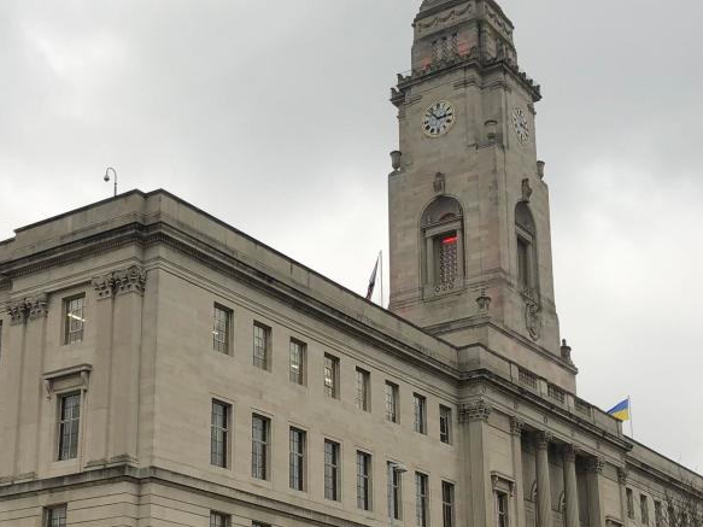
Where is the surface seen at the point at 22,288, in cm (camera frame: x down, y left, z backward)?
(101, 1329, -5089)

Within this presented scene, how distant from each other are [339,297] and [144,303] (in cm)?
1310

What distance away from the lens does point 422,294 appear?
246 feet

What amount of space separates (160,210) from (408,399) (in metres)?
18.9

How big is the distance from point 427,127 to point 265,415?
31.6 meters

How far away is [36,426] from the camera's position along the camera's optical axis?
47863 mm

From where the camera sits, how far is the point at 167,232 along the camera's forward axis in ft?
156

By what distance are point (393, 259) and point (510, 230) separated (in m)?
7.43

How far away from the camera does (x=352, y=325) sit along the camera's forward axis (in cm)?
5712

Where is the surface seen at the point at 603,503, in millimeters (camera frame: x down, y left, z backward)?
(14266, -14949, -76101)

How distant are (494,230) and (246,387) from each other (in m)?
26.8

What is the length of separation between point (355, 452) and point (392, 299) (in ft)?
67.8

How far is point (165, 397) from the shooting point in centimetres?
4580

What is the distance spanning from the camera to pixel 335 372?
5654cm

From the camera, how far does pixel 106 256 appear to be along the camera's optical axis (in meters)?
48.3

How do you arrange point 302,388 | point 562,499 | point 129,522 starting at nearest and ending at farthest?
point 129,522, point 302,388, point 562,499

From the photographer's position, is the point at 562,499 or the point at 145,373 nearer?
the point at 145,373

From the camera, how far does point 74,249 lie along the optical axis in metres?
49.1

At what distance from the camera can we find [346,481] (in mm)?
54939

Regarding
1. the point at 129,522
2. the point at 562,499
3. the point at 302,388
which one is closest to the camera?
the point at 129,522

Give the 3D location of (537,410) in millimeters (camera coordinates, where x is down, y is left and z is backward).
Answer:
(8066, -10146, -70175)

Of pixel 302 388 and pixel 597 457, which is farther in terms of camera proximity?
pixel 597 457

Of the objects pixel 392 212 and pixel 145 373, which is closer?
pixel 145 373
